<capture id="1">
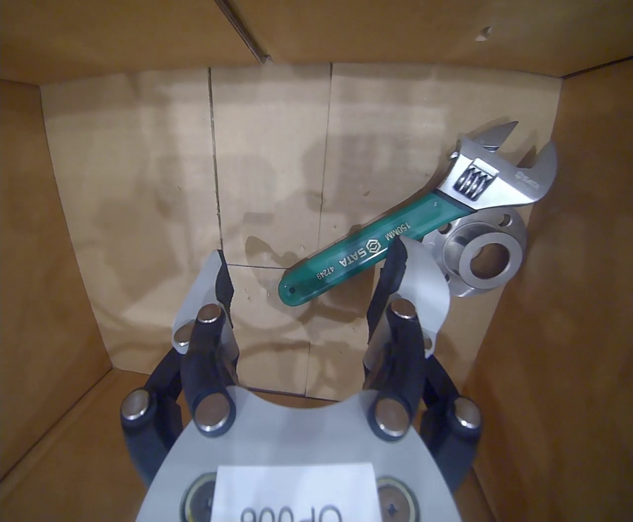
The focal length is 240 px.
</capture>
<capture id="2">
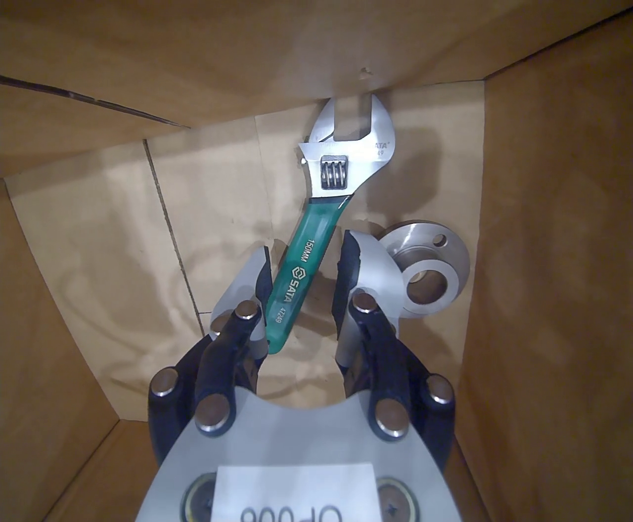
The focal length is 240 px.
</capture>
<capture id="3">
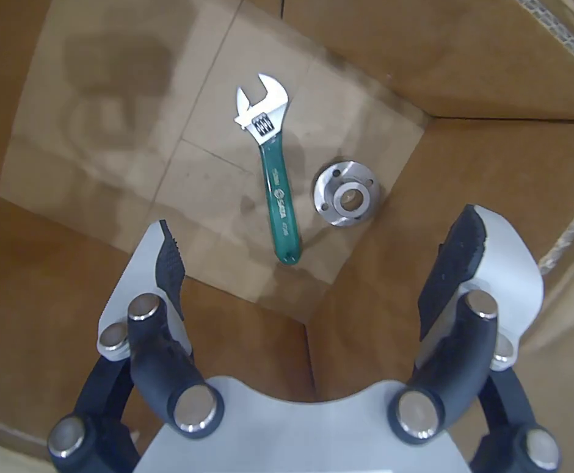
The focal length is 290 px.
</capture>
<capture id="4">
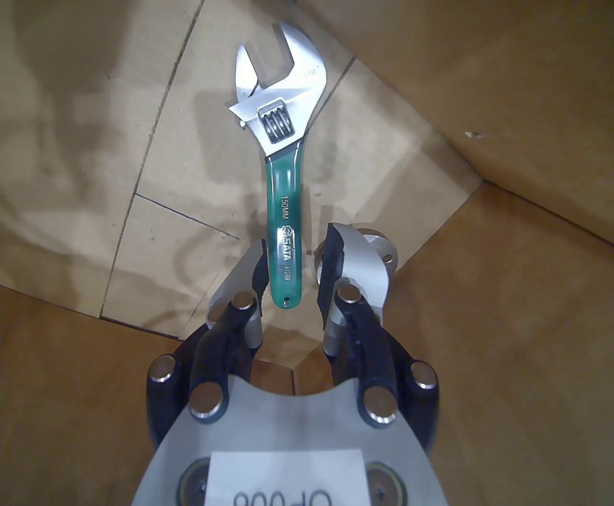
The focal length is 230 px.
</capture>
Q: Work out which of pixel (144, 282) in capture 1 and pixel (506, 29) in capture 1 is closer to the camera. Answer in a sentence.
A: Pixel (506, 29) in capture 1 is the nearer one.
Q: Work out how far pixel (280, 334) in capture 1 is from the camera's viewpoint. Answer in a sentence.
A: Pixel (280, 334) in capture 1 sits about 0.171m away.
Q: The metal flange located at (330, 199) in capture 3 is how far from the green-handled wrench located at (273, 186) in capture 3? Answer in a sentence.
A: I get 0.047m.
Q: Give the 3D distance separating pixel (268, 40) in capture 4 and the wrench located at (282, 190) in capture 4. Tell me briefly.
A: Straight line: 0.064m.
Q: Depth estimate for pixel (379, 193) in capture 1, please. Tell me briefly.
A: Close to 0.127m.
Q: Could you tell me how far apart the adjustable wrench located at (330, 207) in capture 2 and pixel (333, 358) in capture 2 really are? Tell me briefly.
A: Roughly 0.106m.
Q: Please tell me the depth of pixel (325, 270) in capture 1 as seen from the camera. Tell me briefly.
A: About 0.132m from the camera.
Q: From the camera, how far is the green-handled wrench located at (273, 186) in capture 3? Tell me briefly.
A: Somewhere near 0.237m.
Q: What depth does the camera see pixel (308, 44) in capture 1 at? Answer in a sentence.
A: It's about 0.093m away.
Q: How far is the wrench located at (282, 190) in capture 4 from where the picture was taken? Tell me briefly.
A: Depth: 0.117m.
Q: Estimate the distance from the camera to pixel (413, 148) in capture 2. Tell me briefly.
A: 0.119m from the camera.
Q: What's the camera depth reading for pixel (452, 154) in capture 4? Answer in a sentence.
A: I'd estimate 0.124m.
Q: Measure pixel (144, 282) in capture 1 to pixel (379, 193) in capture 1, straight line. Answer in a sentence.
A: That's roughly 0.172m.
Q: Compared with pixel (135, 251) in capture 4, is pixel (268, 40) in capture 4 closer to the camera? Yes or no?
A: Yes.
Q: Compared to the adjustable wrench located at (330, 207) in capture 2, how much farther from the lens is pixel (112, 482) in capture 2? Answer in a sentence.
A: Pixel (112, 482) in capture 2 is 0.045m farther back.
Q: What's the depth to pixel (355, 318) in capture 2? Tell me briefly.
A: Close to 0.081m.
